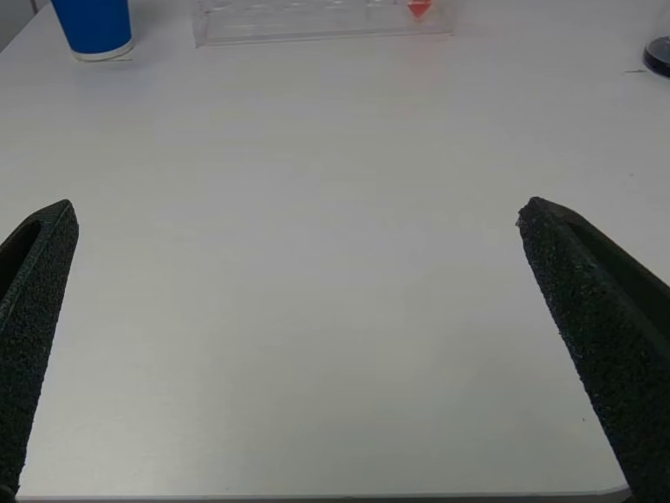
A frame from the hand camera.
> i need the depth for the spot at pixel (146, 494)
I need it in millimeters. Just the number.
205
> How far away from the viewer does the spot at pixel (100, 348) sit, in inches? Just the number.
10.0
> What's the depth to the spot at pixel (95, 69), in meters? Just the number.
0.477
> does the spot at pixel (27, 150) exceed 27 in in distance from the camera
no
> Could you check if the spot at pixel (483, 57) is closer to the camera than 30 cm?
no
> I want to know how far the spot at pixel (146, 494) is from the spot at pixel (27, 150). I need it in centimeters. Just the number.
28.4
